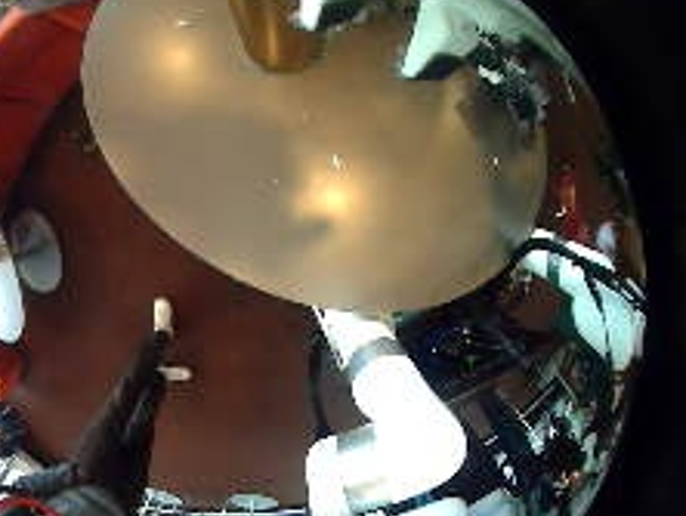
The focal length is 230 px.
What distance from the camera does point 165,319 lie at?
2.907ft

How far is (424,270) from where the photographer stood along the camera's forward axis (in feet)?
1.272

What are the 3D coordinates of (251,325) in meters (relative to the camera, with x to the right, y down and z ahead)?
(-0.480, 0.375, 1.168)

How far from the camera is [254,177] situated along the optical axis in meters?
0.282

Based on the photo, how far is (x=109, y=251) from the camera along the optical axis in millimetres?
807

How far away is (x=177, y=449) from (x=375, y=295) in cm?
238.2

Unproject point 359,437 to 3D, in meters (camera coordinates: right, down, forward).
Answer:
(0.034, 0.179, 0.207)

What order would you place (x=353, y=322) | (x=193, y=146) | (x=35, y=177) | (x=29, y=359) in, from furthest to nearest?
(x=29, y=359) → (x=35, y=177) → (x=353, y=322) → (x=193, y=146)

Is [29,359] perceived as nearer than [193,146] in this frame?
No

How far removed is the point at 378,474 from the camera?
16.6 cm

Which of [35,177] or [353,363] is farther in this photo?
[35,177]

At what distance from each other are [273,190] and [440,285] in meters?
0.304

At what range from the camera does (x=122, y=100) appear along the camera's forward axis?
0.192 meters

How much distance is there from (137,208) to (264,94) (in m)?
1.060

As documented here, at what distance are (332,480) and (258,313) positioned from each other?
1099 mm

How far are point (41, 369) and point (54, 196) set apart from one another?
175.3 cm

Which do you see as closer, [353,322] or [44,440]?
[353,322]

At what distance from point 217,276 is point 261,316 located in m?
0.326

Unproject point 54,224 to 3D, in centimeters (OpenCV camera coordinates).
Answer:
(-158.8, -30.7, 62.6)

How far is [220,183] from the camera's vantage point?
270mm

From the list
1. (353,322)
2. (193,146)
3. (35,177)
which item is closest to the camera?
(193,146)

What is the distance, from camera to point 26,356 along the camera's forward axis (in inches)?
22.35

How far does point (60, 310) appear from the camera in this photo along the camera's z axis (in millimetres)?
711
